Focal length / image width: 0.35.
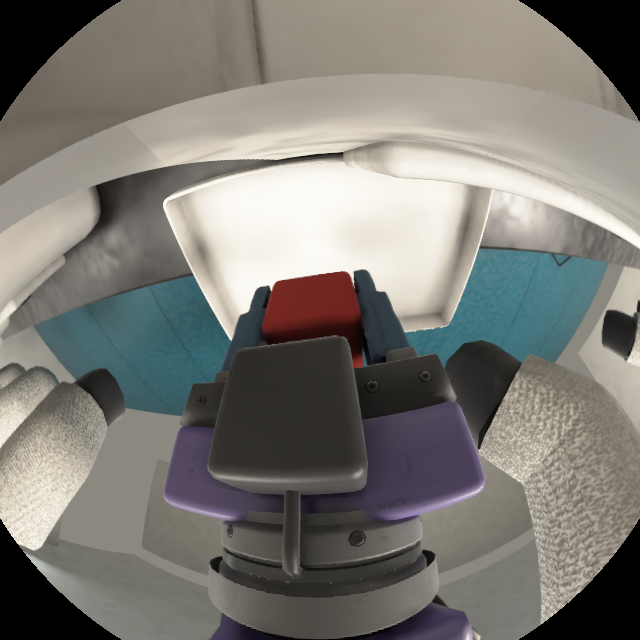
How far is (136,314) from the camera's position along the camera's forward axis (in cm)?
142.6

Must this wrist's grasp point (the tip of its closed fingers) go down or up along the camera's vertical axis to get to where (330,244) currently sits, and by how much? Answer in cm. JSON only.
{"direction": "up", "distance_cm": 6.8}

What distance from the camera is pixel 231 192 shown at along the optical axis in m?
0.195

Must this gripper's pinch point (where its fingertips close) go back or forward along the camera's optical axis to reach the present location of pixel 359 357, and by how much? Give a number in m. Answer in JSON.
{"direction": "back", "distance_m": 0.031}

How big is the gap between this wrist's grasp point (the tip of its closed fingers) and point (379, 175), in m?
0.146

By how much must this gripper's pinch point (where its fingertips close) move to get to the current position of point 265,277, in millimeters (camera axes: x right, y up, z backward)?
(-65, 36, -122)

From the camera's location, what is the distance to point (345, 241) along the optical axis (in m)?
0.248

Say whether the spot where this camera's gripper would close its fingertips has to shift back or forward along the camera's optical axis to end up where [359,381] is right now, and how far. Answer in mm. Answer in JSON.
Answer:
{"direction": "back", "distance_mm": 87}

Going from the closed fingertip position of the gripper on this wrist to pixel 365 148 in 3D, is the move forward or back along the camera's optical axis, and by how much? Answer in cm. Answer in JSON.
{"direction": "back", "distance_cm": 7.3}

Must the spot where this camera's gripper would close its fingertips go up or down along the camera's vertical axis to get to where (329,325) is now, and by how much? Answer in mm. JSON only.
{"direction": "down", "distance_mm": 21}

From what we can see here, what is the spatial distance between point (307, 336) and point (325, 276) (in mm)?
45

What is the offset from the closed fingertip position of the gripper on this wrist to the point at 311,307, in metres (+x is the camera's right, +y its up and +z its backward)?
(0.000, -0.011, 0.040)

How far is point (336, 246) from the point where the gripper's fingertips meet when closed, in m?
0.118

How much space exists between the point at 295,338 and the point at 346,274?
0.175 feet

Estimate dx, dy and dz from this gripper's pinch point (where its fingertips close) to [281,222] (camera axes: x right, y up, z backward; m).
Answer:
(-0.037, 0.087, -0.069)

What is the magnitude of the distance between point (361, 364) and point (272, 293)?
0.068m

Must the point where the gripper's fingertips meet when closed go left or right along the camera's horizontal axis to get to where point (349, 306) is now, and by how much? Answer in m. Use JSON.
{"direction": "right", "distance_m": 0.019}

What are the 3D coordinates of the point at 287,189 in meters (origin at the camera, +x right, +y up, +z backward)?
(-0.032, 0.130, -0.199)

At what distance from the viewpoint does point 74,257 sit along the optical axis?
0.718 ft

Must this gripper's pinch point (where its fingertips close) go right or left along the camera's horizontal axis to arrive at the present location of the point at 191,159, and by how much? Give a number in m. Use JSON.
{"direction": "left", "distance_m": 0.025}
